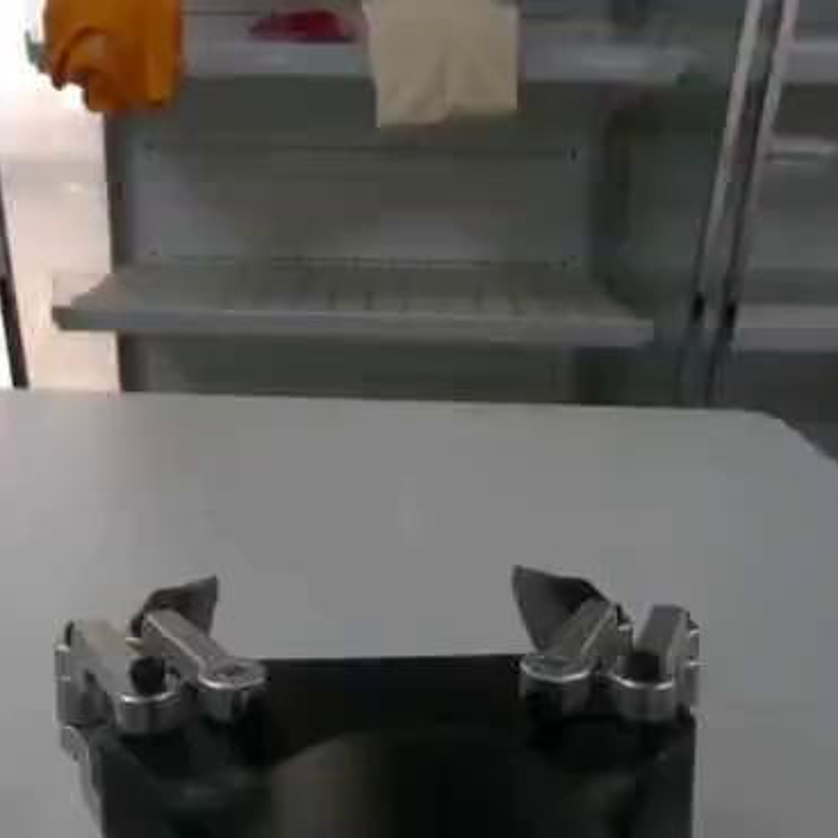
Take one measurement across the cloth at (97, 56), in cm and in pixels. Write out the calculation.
True size ~ 18.5 cm
Endpoints: (46, 56), (181, 56)
Size in the image = 181 - 46 = 135 px
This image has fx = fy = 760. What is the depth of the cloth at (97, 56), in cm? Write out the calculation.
Distance from the camera = focal length * true size / size in the image = 760 * 18.5 / 135 = 104.1 cm
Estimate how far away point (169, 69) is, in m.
1.012
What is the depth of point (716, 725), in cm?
28.2
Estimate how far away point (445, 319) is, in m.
1.110
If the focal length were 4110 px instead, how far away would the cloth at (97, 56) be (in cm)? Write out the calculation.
Distance from the camera = focal length * true size / size in the image = 4110 * 18.5 / 135 = 563.2 cm
